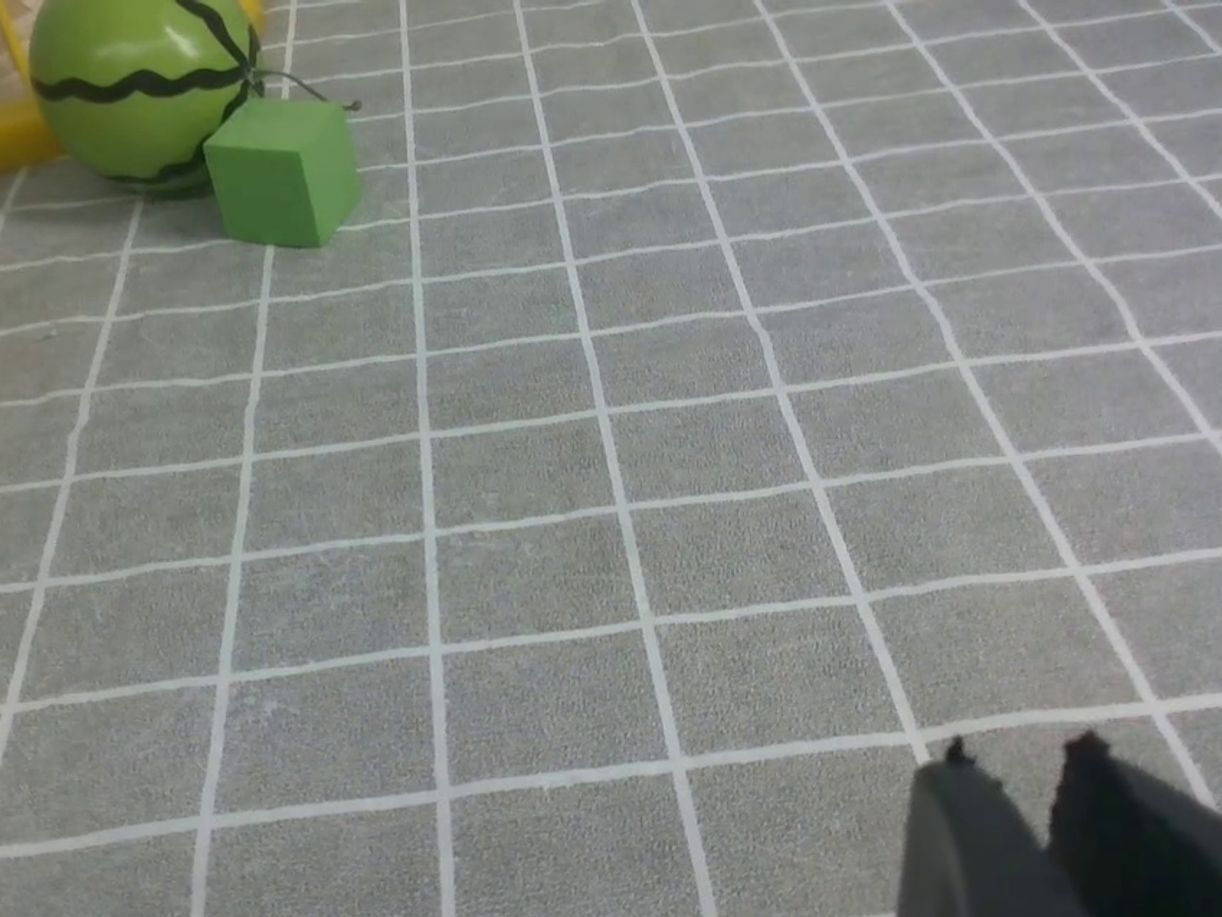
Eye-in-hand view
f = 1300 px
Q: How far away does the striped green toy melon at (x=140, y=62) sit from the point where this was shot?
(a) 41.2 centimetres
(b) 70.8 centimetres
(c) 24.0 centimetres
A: a
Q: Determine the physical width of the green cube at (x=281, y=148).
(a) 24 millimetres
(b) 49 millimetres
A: b
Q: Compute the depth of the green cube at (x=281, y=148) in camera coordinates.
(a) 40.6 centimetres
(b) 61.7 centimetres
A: a
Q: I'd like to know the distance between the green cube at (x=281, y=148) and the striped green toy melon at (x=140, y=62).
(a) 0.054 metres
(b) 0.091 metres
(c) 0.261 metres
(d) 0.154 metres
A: a
